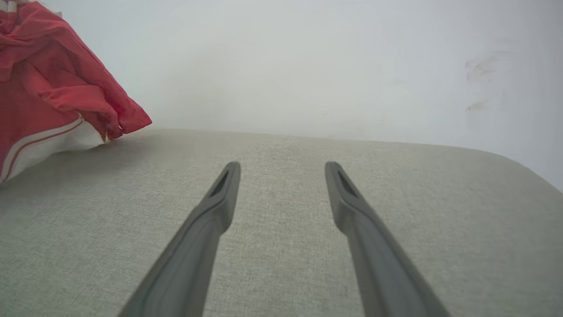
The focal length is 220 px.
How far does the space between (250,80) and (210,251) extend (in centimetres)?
54.0

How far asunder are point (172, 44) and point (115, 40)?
169 mm

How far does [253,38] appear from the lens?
0.506 metres

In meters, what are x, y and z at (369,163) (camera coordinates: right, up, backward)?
(0.131, -0.010, -0.316)

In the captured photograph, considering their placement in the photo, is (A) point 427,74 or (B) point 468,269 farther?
(A) point 427,74

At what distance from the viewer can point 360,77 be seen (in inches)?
20.22

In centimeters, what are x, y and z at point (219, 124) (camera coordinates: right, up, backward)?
(-18.0, 9.5, -63.6)

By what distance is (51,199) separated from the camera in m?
0.247

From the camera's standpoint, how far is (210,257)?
72mm

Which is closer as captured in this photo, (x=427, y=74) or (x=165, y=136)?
(x=165, y=136)

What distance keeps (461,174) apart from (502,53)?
1.222ft

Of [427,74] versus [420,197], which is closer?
[420,197]

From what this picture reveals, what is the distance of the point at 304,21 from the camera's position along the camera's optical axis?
474 millimetres

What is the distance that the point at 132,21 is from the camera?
527 mm

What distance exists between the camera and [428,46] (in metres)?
0.460

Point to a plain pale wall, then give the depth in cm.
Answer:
(308, 61), 51.4 cm

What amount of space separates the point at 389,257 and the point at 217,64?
0.588 meters

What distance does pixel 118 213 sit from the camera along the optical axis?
22.9 centimetres
